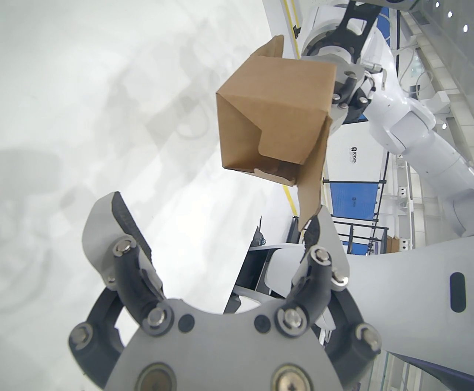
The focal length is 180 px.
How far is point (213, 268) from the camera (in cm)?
35.3
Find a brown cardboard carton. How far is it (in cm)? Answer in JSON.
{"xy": [274, 106], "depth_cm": 11.5}
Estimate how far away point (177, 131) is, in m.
0.258
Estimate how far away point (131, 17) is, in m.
0.189
